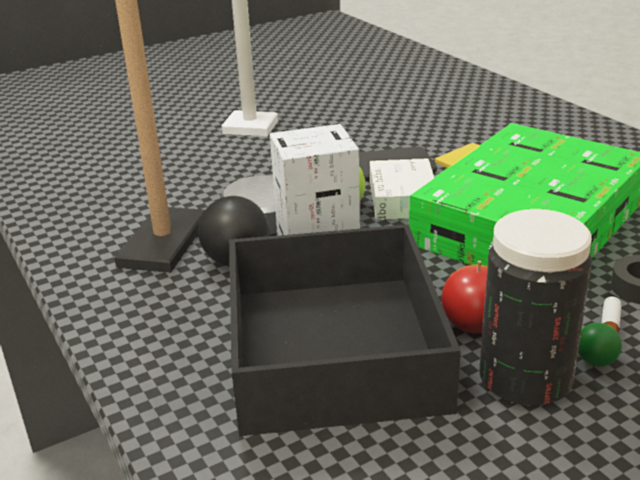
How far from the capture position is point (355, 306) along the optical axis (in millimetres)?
732

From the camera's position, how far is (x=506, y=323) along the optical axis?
0.583m

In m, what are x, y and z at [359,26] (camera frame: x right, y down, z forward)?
(0.074, -0.401, 1.520)

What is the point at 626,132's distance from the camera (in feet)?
3.448

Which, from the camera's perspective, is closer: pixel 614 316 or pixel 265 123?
pixel 614 316

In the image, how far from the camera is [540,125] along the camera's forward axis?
1081 millimetres

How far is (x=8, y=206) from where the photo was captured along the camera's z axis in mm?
936

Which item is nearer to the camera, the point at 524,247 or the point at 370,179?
the point at 524,247

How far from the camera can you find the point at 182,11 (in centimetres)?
147.0

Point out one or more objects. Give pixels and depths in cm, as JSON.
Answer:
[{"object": "ball", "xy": [599, 344], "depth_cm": 63.2}, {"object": "box", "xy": [396, 185], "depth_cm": 88.0}]

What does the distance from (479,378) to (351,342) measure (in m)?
0.111

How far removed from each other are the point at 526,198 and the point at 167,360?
1.219 feet

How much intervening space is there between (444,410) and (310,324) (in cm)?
15.5

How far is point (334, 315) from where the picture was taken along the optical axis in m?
0.722

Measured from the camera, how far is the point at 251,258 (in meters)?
0.737

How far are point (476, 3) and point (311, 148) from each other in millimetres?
4267

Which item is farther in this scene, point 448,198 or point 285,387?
point 448,198

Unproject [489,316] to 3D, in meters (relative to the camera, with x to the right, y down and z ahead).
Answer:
(0.125, 0.057, 0.599)
